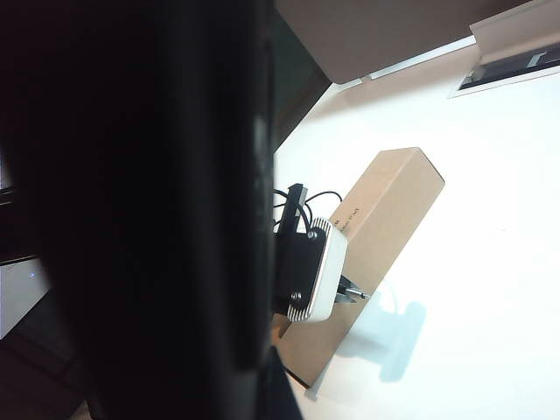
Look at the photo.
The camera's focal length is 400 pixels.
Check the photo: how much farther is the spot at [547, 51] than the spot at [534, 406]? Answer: 28.5 cm.
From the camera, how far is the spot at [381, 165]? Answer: 50.5 cm.
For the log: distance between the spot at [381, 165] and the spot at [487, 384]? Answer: 27.7 cm.
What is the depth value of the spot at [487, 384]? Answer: 30.4 cm.
